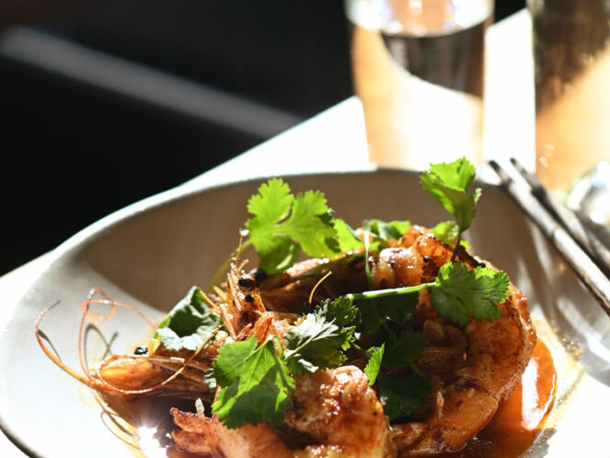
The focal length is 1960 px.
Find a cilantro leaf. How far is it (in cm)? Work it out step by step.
Location: (293, 226)
Opposite edges: (248, 215), (361, 242)
Size in the image = √((361 - 248)² + (242 - 215)²) = 116 px
True size ≈ 4.3 cm
Depth = focal length · true size / size in the image = 1960 · 4.3 / 116 = 72.7 cm
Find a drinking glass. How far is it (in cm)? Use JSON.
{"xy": [418, 17], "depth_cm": 91.5}
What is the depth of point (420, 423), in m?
0.672
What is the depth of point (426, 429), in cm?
66.9
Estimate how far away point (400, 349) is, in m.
0.681
